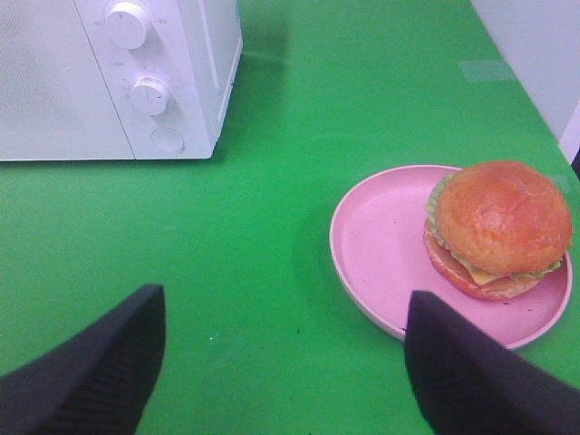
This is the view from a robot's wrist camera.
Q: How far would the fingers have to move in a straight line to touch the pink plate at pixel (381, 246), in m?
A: 0.336
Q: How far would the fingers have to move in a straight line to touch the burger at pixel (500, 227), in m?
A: 0.268
